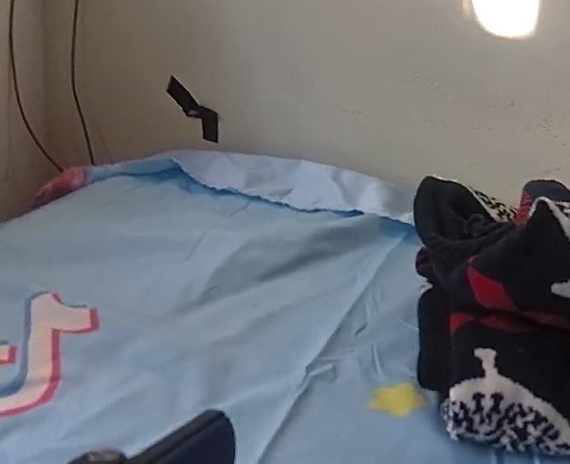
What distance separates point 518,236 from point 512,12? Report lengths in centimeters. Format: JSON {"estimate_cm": 28.2}
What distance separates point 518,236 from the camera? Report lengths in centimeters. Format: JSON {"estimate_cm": 24.7}
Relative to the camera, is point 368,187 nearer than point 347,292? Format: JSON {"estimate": false}
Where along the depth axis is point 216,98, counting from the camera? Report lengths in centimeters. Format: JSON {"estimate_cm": 59.7}
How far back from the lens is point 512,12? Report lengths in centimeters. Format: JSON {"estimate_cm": 44.8}
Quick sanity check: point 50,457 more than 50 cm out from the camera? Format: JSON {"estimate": false}
